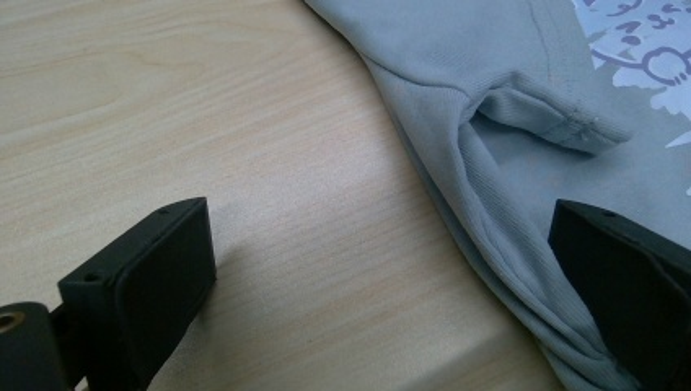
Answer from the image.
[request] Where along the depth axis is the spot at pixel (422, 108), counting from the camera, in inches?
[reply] 4 in
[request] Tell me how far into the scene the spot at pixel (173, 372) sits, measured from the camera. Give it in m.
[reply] 0.09 m
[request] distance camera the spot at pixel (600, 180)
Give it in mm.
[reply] 101 mm
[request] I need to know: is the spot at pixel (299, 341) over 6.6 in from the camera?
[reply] nope
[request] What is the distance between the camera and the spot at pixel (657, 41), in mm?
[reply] 129 mm
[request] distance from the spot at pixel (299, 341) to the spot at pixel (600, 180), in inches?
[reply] 4 in
